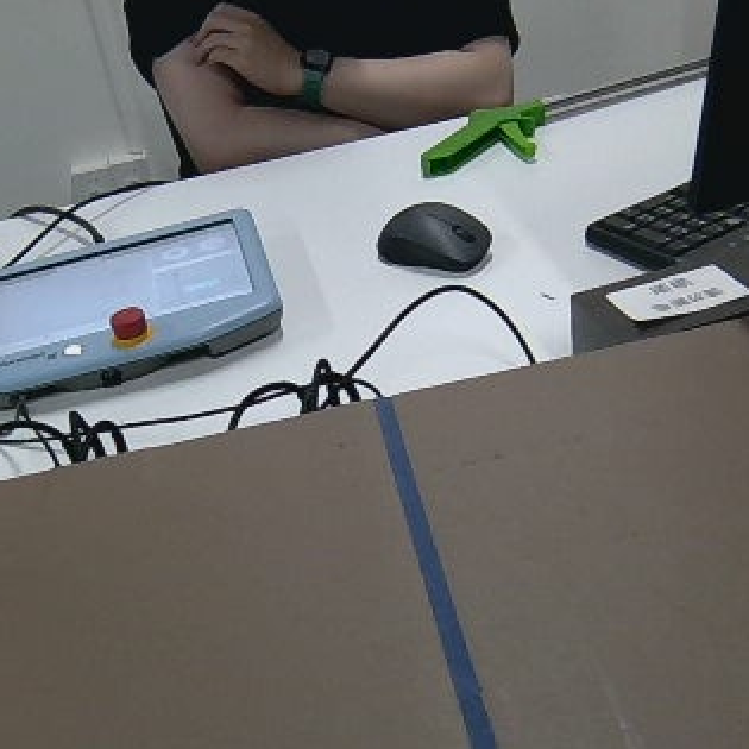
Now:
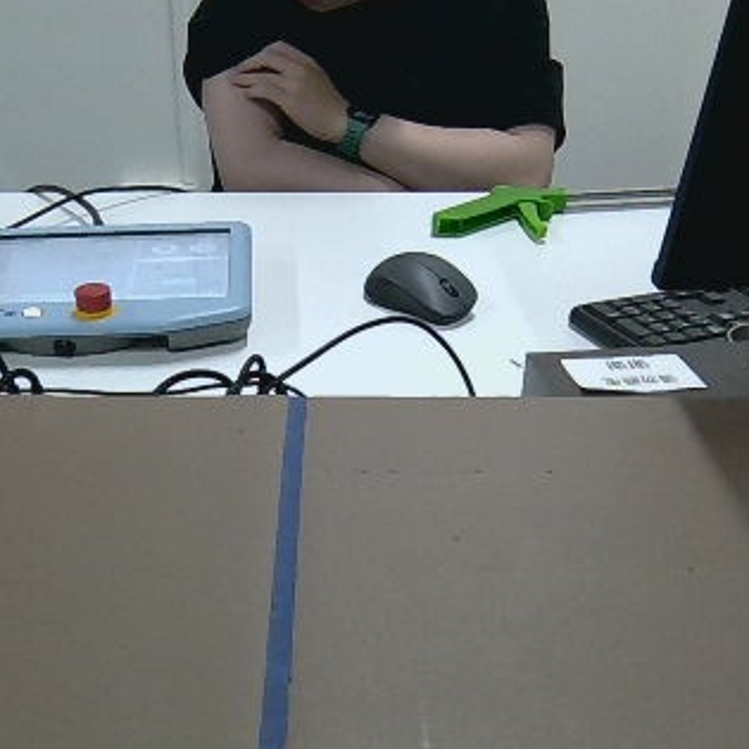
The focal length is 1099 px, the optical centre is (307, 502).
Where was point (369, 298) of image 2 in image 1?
[385, 259]
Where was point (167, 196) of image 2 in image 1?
[151, 191]
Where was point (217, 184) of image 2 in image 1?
[187, 162]
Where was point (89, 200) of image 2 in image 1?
[79, 215]
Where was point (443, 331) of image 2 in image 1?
[476, 284]
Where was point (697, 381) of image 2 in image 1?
[743, 289]
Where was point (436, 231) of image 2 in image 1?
[428, 173]
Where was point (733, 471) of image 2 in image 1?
out of view
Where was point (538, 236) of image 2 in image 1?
[529, 155]
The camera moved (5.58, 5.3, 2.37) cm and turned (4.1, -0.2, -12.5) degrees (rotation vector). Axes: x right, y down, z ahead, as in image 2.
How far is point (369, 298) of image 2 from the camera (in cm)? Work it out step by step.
Same point in image 1: (385, 259)
Lens distortion: small
Without the rotation = (385, 259) rotated by (-4.1, 0.2, 12.5) degrees = (429, 362)
Parallax in y = 362 − 298 = 64 px
Pixels from centre = 362 − 502 = -140 px
Depth = (focal length × move down − pixels from centre × move ahead) ÷ parallax = (1099 × 5.3 − (-140) × 2.37) ÷ 64 = (5824.7 − (-331.8)) ÷ 64 = 6156.5 ÷ 64 = 96.2 cm
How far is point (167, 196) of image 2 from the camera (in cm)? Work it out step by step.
Same point in image 1: (151, 191)
Lens distortion: small
Without the rotation = (151, 191) rotated by (-4.1, 0.2, 12.5) degrees = (219, 249)
Parallax in y = 249 − 196 = 53 px
Pixels from centre = 249 − 502 = -253 px
Depth = (focal length × move down − pixels from centre × move ahead) ÷ parallax = (1099 × 5.3 − (-253) × 2.37) ÷ 53 = (5824.7 − (-599.61)) ÷ 53 = 6424.31 ÷ 53 = 121.2 cm
